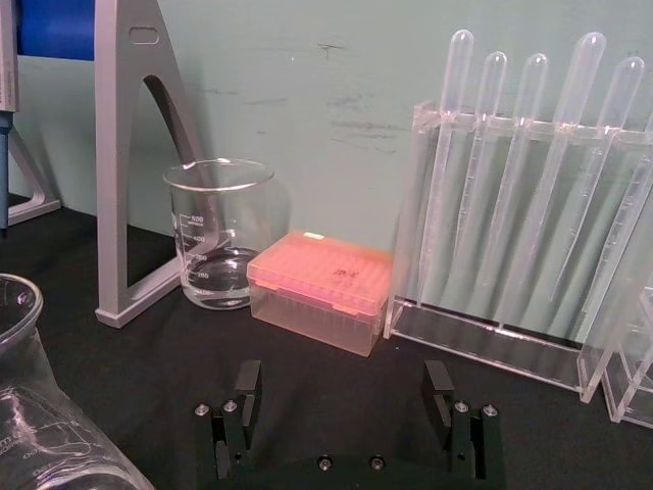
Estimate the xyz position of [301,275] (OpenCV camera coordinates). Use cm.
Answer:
(-1.8, 2.4, 32.9)

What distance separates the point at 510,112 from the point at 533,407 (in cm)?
21.2

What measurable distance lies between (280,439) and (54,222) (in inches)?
17.53

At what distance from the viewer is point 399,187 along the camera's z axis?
0.35 metres

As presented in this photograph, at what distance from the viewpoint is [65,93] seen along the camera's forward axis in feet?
1.57

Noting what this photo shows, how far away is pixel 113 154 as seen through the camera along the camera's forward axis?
0.30 meters

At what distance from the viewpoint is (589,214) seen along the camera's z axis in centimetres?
30.0

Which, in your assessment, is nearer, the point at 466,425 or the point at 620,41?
the point at 466,425

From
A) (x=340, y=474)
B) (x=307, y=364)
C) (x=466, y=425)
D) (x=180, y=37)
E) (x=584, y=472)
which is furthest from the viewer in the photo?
(x=180, y=37)

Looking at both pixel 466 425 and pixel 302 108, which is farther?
pixel 302 108

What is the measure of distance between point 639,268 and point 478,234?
4.43 inches

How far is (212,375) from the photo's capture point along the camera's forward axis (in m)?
0.29

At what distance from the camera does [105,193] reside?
0.31 meters

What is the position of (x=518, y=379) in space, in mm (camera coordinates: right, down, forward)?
(147, 101, 301)

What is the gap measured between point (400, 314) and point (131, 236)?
0.34 m

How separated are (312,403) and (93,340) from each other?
7.34 inches

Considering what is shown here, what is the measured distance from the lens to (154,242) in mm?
480

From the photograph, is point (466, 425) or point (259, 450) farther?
point (259, 450)

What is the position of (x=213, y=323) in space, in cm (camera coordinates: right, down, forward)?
(-9.6, 6.8, 34.9)

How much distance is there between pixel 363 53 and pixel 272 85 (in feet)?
0.29

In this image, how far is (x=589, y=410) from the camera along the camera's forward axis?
0.28m

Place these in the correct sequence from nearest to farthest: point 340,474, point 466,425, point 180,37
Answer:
point 340,474, point 466,425, point 180,37

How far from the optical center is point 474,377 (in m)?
0.30
